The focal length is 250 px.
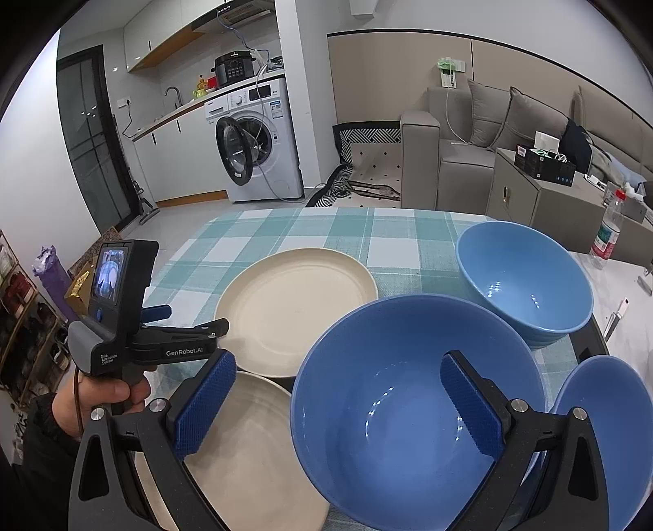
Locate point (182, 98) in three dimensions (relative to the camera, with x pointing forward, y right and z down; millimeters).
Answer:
(1646, -1577, -1868)

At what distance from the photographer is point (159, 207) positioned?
83.57 inches

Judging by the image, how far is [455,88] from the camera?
3.826ft

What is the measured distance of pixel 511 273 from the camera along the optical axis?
260 millimetres

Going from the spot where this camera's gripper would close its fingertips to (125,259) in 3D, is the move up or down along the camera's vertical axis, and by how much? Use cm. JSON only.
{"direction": "up", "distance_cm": 5.5}

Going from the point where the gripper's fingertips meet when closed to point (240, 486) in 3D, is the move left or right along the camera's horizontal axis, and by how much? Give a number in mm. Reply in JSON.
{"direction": "left", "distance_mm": 86}

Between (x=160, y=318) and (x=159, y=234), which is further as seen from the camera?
(x=159, y=234)

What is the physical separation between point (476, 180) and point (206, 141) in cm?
184.1

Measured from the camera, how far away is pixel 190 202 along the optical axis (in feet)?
6.581

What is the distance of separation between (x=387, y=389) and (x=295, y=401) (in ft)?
0.302

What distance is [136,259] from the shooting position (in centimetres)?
15.0

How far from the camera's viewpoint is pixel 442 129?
4.501 feet

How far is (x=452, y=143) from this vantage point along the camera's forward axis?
1234mm

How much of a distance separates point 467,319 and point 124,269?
0.887ft

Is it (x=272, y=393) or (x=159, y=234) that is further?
(x=159, y=234)

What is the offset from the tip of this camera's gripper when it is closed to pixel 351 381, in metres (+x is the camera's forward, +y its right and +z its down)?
(0.053, 0.010, 0.039)

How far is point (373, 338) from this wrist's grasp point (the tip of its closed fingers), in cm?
6.6

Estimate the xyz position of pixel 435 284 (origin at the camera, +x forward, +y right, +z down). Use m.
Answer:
(0.311, 0.129, 0.003)

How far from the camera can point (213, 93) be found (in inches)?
46.82

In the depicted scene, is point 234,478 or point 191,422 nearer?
point 191,422

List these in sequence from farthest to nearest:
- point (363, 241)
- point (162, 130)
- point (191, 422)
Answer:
1. point (162, 130)
2. point (363, 241)
3. point (191, 422)

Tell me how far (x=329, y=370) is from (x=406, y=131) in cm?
113.2

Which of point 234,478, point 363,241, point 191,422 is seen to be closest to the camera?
point 191,422

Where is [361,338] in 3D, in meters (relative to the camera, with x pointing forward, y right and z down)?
(0.186, 0.018, 0.042)

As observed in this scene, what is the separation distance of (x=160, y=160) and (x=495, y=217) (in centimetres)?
260.0

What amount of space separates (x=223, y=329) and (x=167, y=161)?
7.631ft

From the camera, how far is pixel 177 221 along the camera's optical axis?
1.760 metres
